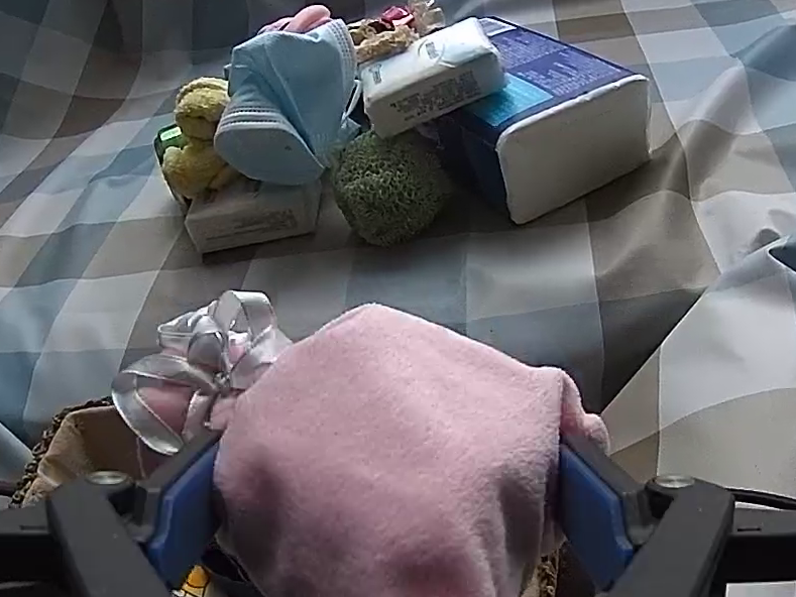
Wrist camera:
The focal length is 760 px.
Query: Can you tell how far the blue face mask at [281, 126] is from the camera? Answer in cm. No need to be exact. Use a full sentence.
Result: The camera is separated from the blue face mask at [281, 126] by 39 cm.
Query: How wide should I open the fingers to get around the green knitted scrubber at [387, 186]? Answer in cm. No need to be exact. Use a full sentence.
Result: The width across the green knitted scrubber at [387, 186] works out to 6 cm.
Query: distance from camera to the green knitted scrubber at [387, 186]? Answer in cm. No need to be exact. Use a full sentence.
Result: Looking through the camera, the green knitted scrubber at [387, 186] is about 38 cm away.
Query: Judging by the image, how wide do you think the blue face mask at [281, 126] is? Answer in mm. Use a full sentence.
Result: The real width of the blue face mask at [281, 126] is roughly 67 mm.
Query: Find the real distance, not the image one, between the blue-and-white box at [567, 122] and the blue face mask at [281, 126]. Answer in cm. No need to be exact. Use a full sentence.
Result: In the real scene, the blue-and-white box at [567, 122] and the blue face mask at [281, 126] are separated by 15 cm, point to point.
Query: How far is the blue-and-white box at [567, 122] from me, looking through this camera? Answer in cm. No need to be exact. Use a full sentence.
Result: In this image, the depth of the blue-and-white box at [567, 122] is roughly 38 cm.
